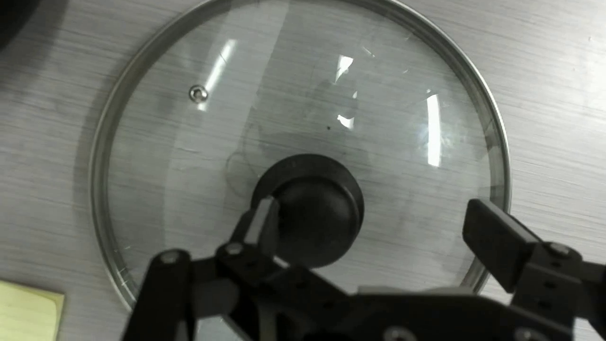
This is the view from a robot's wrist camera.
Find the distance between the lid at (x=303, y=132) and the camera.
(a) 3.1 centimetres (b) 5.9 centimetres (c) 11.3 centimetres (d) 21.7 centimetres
(d) 21.7 centimetres
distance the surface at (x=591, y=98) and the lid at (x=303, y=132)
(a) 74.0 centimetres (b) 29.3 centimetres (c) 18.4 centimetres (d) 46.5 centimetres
(c) 18.4 centimetres
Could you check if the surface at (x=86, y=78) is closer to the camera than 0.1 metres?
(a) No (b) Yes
(a) No
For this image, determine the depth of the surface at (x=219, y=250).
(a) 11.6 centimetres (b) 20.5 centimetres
(a) 11.6 centimetres
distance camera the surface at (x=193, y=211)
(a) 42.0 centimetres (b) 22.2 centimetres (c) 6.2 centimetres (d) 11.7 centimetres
(b) 22.2 centimetres
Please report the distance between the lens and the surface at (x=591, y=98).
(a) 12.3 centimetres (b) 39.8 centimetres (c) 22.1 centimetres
(c) 22.1 centimetres
